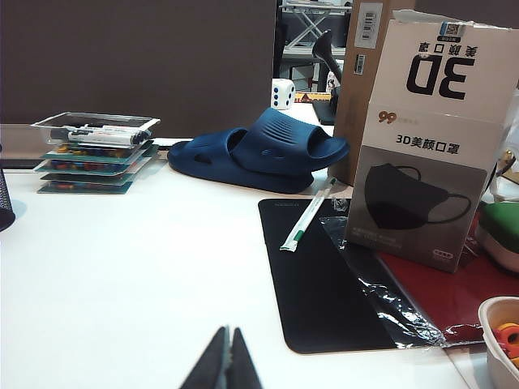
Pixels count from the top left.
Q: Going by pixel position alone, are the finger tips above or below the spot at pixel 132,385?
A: above
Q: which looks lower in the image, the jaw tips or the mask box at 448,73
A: the jaw tips
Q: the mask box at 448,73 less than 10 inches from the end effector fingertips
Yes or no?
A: no
